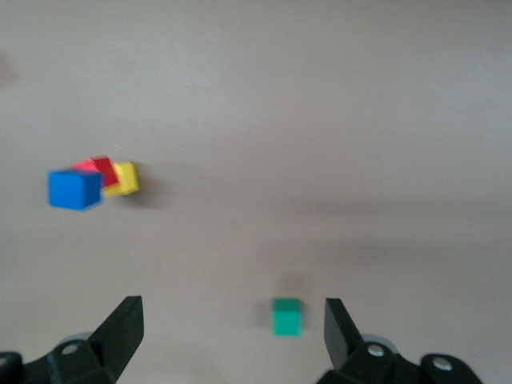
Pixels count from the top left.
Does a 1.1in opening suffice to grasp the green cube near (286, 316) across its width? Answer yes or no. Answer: no
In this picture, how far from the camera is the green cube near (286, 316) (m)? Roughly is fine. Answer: 0.53
